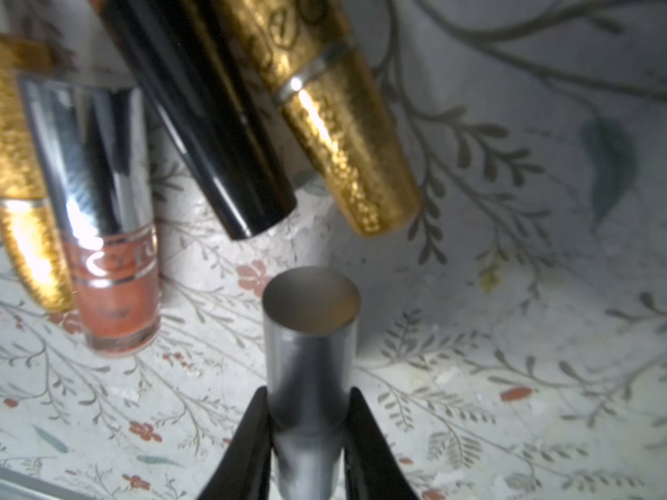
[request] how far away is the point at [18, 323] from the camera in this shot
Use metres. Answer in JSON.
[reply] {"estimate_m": 0.111}
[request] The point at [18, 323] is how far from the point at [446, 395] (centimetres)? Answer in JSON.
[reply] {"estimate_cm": 18.0}
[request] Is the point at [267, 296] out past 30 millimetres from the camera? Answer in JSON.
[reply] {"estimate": true}
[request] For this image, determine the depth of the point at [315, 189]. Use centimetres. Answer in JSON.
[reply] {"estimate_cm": 7.7}
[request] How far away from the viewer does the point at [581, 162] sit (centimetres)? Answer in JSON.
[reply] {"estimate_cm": 7.1}
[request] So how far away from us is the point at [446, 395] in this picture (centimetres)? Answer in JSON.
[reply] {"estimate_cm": 11.2}
